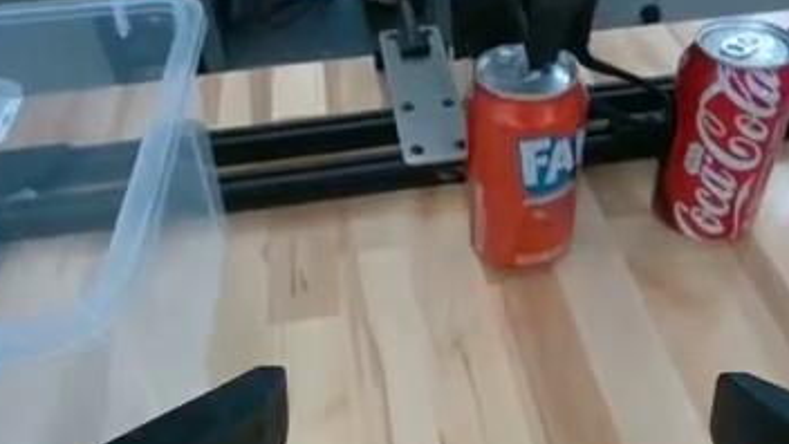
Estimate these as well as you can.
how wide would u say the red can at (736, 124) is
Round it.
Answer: 6 cm
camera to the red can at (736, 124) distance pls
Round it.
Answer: 39 cm
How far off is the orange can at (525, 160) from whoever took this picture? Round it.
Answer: 39 cm
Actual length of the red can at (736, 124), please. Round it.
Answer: 13 cm
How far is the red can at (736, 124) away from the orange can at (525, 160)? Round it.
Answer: 12 cm
